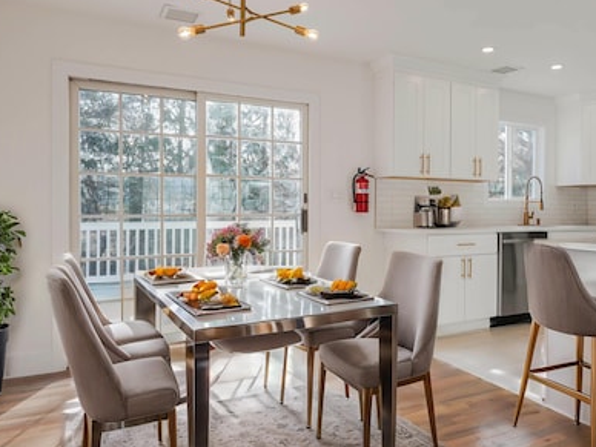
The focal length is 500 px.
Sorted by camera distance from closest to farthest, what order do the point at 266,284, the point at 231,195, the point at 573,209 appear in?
1. the point at 266,284
2. the point at 231,195
3. the point at 573,209

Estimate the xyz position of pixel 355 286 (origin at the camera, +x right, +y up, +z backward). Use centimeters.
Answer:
(28, -29, -232)

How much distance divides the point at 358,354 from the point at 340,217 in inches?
100

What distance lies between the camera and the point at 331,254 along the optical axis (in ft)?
11.4

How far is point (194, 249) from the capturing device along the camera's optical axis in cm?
428

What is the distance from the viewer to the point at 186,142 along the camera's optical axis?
14.0 feet

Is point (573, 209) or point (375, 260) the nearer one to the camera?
point (375, 260)

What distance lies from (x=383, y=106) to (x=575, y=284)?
2913 millimetres

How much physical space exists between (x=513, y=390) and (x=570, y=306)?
117cm

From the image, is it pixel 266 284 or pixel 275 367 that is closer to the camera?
pixel 266 284

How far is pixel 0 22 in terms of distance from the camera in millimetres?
3616

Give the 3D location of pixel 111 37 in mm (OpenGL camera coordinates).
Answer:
(-1399, 1412, -3888)

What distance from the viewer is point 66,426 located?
2.89 m

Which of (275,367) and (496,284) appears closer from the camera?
(275,367)

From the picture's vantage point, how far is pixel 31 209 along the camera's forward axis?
373cm

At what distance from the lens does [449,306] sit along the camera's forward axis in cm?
460

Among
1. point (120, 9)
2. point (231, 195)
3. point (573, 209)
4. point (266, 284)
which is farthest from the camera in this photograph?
point (573, 209)

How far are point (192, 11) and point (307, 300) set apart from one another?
95.5 inches

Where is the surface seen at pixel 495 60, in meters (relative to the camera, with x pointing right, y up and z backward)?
(1.90, 1.57, -4.58)

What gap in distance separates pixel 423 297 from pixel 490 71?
3.56 meters

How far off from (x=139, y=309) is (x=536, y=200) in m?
4.94

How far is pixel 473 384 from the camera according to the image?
10.9 feet

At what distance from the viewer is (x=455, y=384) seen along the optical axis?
333cm
